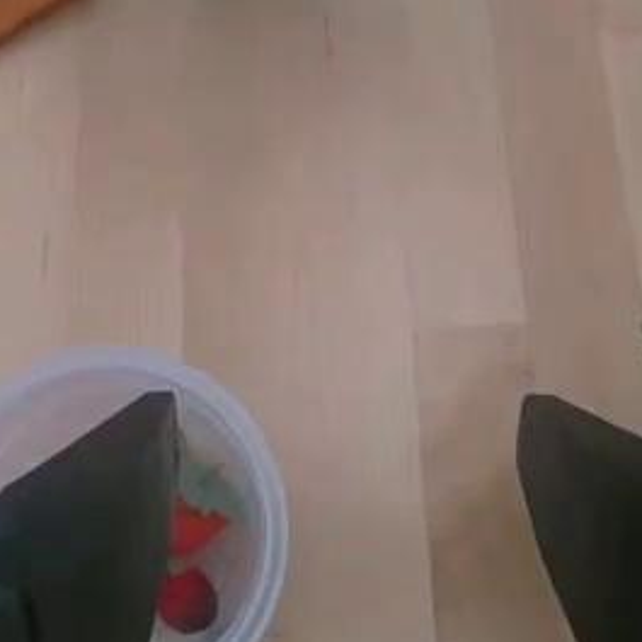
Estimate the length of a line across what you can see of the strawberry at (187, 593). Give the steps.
Physical size ≈ 2.2 cm
Edge pixels: (187, 570), (187, 633)
Apparent size = 633 - 570 = 63 px
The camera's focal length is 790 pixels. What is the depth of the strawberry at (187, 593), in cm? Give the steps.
Distance from the camera = focal length · physical size / apparent size = 790 · 2.2 / 63 = 27.6 cm
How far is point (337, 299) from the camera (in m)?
0.32
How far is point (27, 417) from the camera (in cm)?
24.4
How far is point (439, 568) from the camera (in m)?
0.29
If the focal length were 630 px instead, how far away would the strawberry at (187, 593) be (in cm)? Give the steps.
Distance from the camera = focal length · physical size / apparent size = 630 · 2.2 / 63 = 22.0 cm
